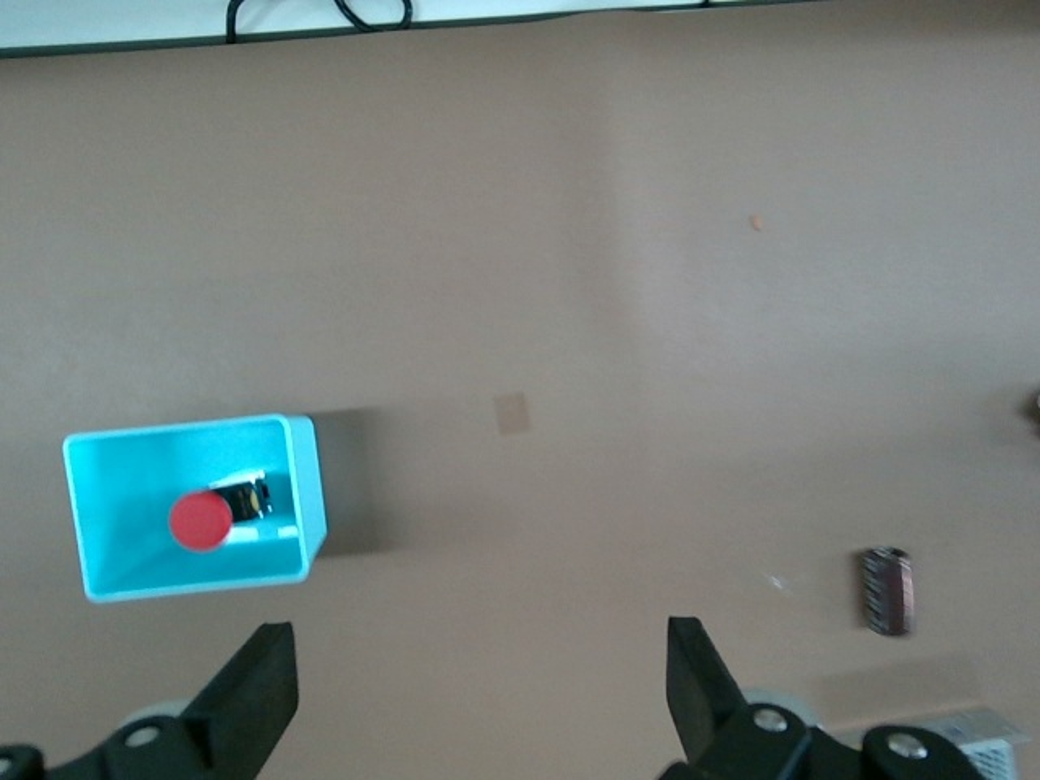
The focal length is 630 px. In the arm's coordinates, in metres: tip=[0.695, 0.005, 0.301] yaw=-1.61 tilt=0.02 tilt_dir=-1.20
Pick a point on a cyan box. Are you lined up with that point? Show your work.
Cyan box: pixel (127, 475)
Where the gripper would land: (505, 446)
Offset right in the image ≈ -0.269 m
Offset up in the image ≈ -0.010 m
Image right, in the arm's axes = (cos(yaw), sin(yaw)) = (cos(-1.61), sin(-1.61)) = (-0.039, -0.999)
Image up, in the arm's axes = (-sin(yaw), cos(yaw)) = (0.999, -0.039)
Move = offset right × image right + offset up × image up = -0.269 × (-0.039, -0.999) + (-0.010) × (0.999, -0.039) = (0.001, 0.269) m
Goal = tip + move = (0.695, 0.005) + (0.001, 0.269) = (0.696, 0.274) m
Distance to move = √(0.001² + 0.269²) = 0.269 m
Lined up (within 0.02 m)? 0.269 ≥ 0.02, so no
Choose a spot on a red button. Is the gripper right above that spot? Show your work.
Red button: pixel (200, 515)
Where the gripper would land: (505, 446)
Offset right in the image ≈ -0.190 m
Offset up in the image ≈ -0.026 m
Image right, in the arm's axes = (cos(yaw), sin(yaw)) = (cos(-1.61), sin(-1.61)) = (-0.039, -0.999)
Image up, in the arm's axes = (-sin(yaw), cos(yaw)) = (0.999, -0.039)
Move = offset right × image right + offset up × image up = -0.190 × (-0.039, -0.999) + (-0.026) × (0.999, -0.039) = (-0.019, 0.191) m
Goal = tip + move = (0.695, 0.005) + (-0.019, 0.191) = (0.676, 0.196) m
Distance to move = √((-0.019)² + 0.191²) = 0.192 m
Lined up (within 0.02 m)? 0.192 ≥ 0.02, so no
